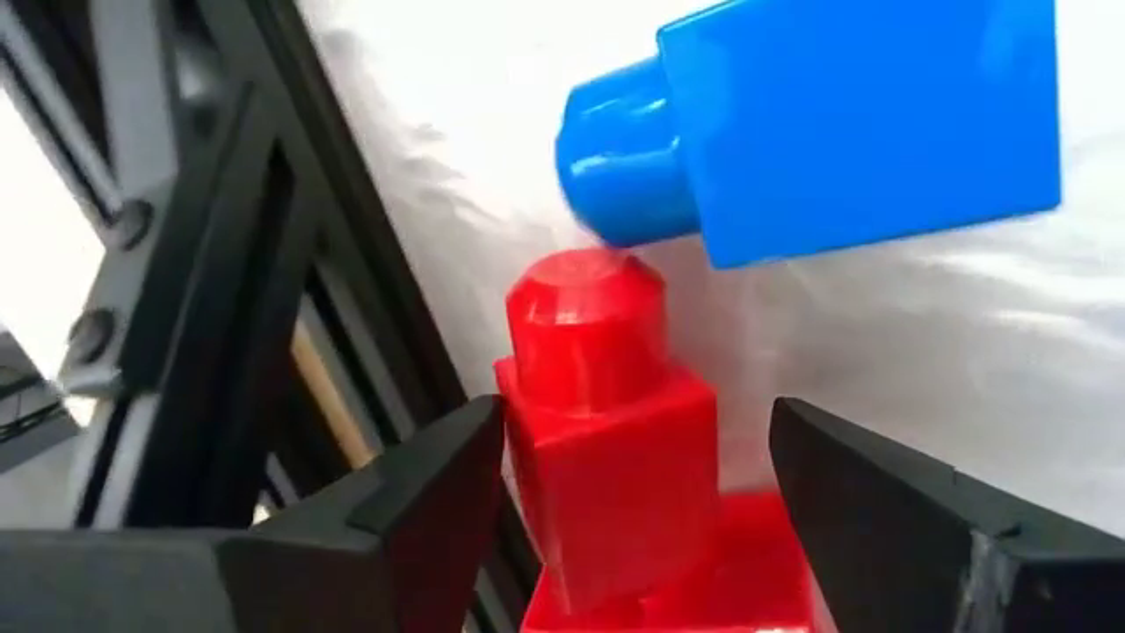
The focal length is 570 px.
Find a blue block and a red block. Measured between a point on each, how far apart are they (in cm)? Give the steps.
Blue block: at (830, 123), depth ≈ 6.2 cm
Red block: at (610, 422), depth ≈ 9.3 cm
Gap across the image ≈ 4.4 cm
Depth gap = 9.3 - 6.2 = 3.1 cm
Straight-line distance = sqrt(gap across the image^2 + depth gap^2) = sqrt(4.4^2 + 3.1^2) = 5.4 cm
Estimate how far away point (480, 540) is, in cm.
9.1
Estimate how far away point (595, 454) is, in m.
0.094
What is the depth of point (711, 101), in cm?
6.5
